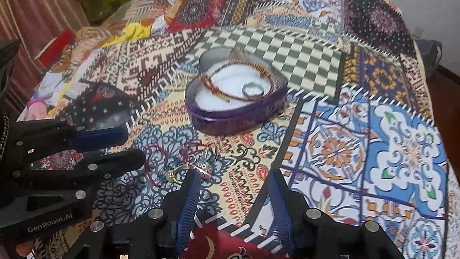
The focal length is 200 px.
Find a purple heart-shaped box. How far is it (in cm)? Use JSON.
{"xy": [213, 122], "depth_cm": 17.7}
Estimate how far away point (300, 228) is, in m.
0.07
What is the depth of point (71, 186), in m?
0.09
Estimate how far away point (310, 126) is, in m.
0.19
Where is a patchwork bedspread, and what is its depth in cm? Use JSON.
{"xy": [355, 138], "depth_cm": 17.8}
